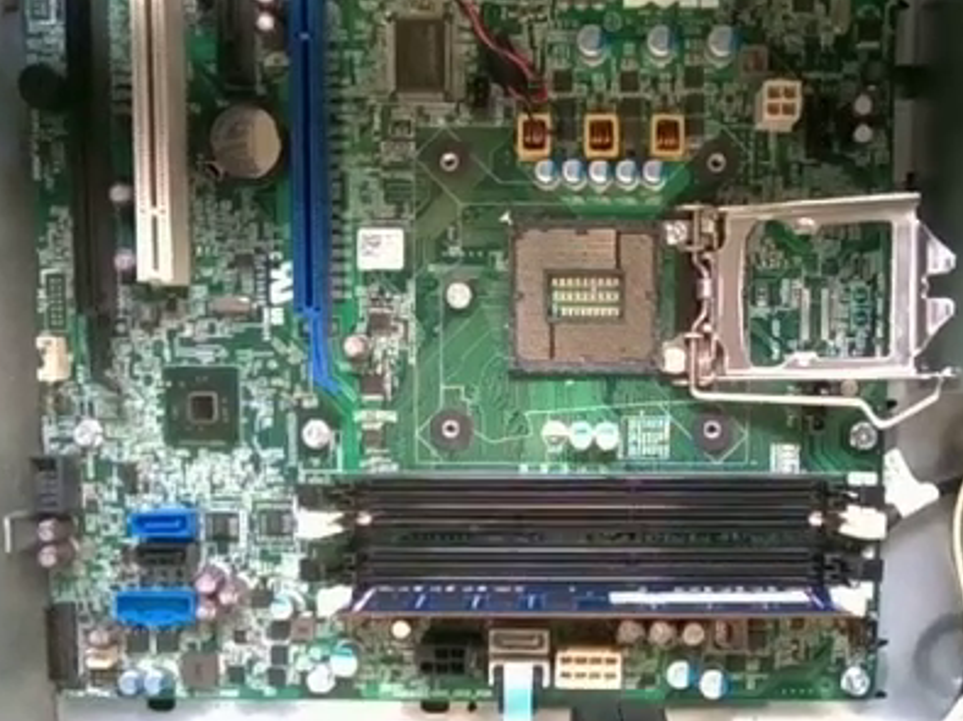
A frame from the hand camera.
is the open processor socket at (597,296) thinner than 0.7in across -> No
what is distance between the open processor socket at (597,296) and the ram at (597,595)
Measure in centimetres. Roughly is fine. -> 8cm
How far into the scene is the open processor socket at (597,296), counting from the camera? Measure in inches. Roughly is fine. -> 11in
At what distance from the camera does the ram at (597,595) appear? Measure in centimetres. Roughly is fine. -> 27cm
